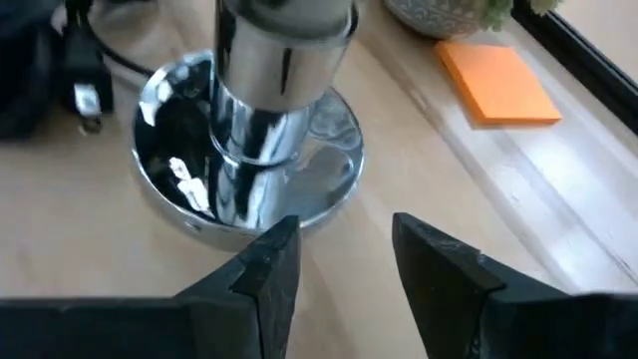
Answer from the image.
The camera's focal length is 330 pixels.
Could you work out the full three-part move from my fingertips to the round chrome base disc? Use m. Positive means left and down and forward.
(+0.065, -0.022, +0.024)

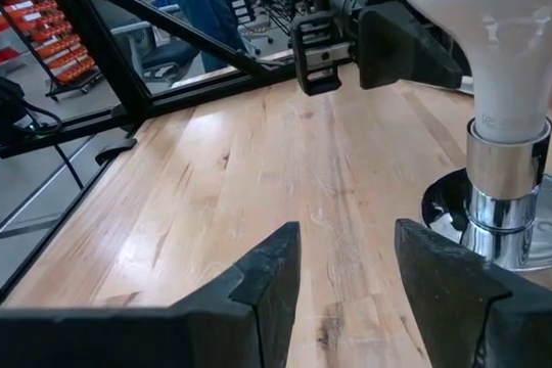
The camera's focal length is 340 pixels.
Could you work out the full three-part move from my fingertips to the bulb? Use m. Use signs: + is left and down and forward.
(-0.063, -0.065, +0.039)

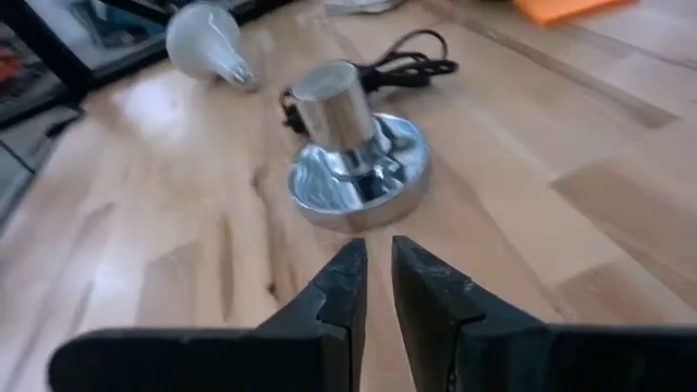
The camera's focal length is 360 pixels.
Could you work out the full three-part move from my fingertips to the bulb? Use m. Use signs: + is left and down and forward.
(+0.186, -0.097, +0.369)

